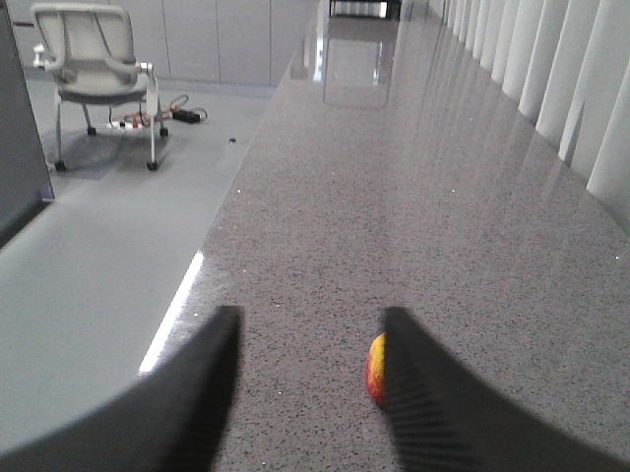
Estimate the distance from the camera to pixel (491, 110). (in inches) Tell me briefly.
Answer:
The camera is separated from pixel (491, 110) by 49.8 in.
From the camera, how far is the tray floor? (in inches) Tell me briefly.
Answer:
I can't spot any tray floor.
Give a pixel on an apple, and its distance along the optical axis in inches.
Answer:
(374, 369), 17.5 in
Give me the depth of pixel (504, 207). (in inches) Tell me briefly.
Answer:
Pixel (504, 207) appears at a camera distance of 32.3 in.
